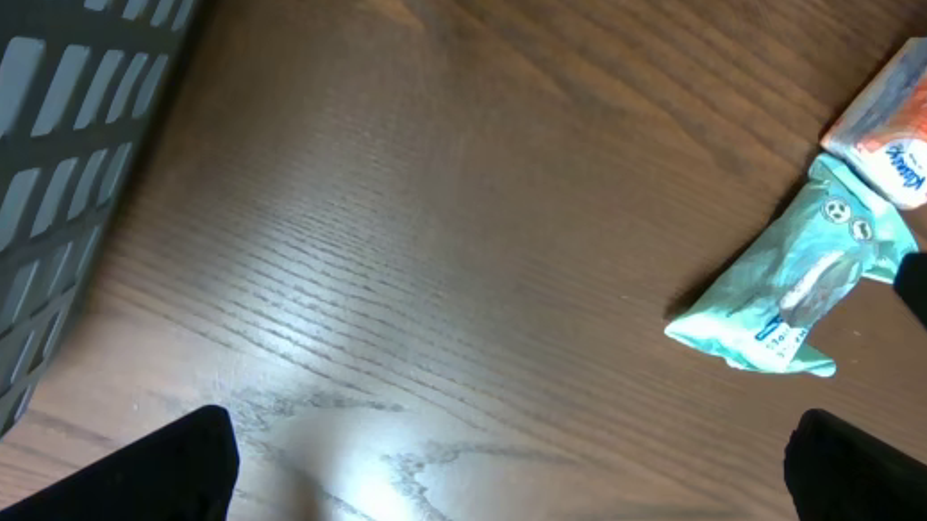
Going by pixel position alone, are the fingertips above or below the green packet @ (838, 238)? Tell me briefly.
In the image, the fingertips are below the green packet @ (838, 238).
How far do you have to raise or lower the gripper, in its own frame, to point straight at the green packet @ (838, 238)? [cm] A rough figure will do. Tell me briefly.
Shift 5 cm down.
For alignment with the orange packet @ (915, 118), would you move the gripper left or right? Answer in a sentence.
Relative to the gripper, the orange packet @ (915, 118) is on the right.
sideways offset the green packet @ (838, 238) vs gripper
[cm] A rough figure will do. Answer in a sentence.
Measured left/right from the fingertips, the green packet @ (838, 238) sits 16 cm right.
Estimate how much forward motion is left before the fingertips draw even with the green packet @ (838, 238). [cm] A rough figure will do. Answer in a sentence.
In the gripper's forward direction, the gap from the tips to the green packet @ (838, 238) measures 18 cm.
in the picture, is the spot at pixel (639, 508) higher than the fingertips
No.
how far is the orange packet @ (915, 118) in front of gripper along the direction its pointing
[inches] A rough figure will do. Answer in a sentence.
The fingertips would draw level with the orange packet @ (915, 118) after a forward move of 8 in.
